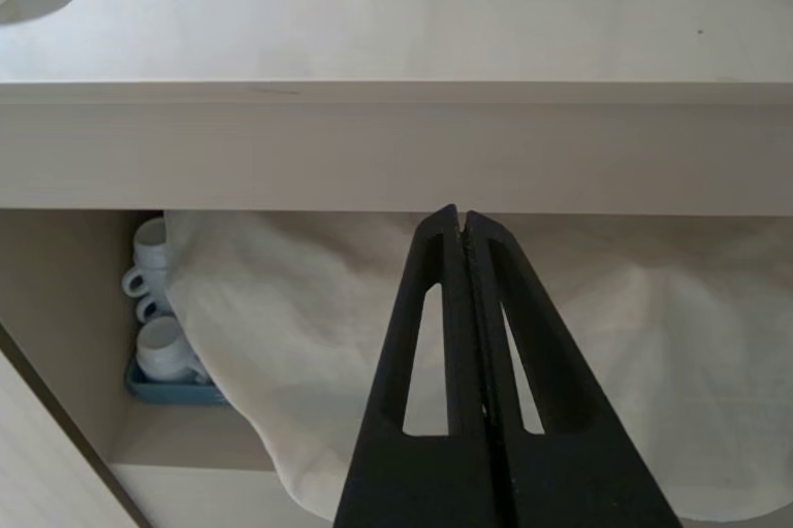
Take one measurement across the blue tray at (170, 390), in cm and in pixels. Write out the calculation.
Physical span ≈ 11.1 cm
Edges: (125, 375), (213, 405)
Apparent span = √((213 − 125)² + (405 − 375)²) = 93 px
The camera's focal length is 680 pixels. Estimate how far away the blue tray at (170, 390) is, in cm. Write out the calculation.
Distance = focal length × physical span / apparent span = 680 × 11.1 / 93 = 81.2 cm
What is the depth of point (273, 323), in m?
0.720
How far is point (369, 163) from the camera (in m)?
0.426
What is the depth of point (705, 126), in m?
0.390
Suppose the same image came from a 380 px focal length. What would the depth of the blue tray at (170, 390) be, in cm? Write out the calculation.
Distance = focal length × physical span / apparent span = 380 × 11.1 / 93 = 45.4 cm
